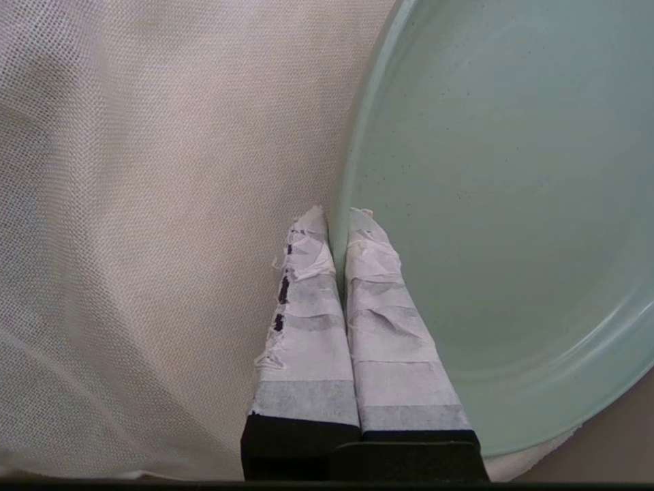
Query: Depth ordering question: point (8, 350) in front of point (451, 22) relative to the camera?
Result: Yes.
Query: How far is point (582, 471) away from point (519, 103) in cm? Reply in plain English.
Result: About 16.4 cm apart.
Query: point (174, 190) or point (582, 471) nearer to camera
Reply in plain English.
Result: That would be point (174, 190).
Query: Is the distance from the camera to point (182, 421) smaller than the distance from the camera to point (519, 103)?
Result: Yes.
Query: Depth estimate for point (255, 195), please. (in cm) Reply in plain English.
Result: Its depth is about 12.9 cm.
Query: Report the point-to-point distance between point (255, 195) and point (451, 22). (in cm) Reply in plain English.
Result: Roughly 7.7 cm in a straight line.
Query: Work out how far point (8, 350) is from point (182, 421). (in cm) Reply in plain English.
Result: It comes to 5.0 cm.
